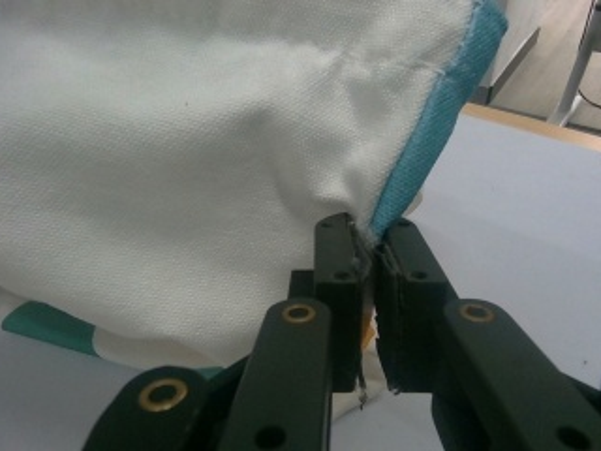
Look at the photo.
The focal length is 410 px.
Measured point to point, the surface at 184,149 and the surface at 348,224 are 2.1 in apart.
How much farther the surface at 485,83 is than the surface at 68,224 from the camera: 56.3 in.
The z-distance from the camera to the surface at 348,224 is 4.3 in.
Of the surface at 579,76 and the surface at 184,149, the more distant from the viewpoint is the surface at 579,76.
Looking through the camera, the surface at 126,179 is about 5.2 in away.
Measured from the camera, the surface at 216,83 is 5.0 in away.
